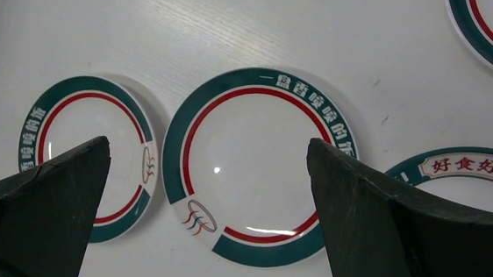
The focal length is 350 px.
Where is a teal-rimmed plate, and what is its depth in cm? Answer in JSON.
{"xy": [256, 166], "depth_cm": 35.4}
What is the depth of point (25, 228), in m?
0.09
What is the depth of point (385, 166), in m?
0.32
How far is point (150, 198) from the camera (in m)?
0.37
